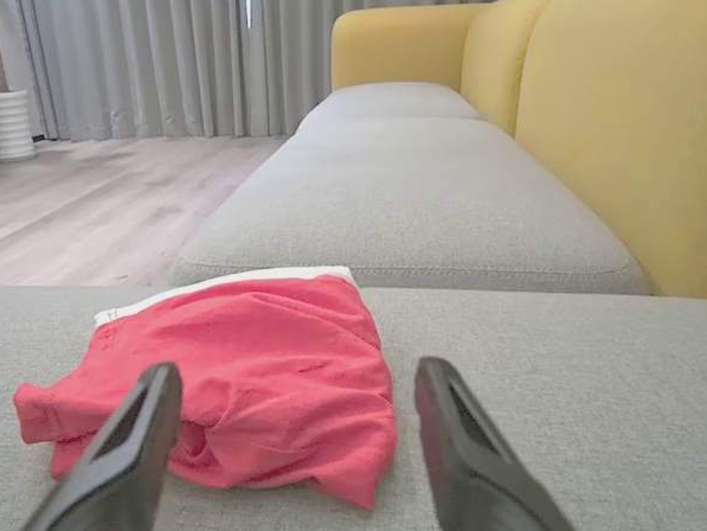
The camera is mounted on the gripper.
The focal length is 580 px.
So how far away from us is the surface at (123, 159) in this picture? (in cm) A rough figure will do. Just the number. 311
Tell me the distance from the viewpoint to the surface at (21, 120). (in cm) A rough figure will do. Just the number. 311
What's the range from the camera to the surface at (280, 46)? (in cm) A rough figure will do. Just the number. 360
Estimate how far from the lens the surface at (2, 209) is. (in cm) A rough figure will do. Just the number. 220
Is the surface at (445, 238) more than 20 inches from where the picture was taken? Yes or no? Yes.
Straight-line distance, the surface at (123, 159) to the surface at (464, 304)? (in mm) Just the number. 3031
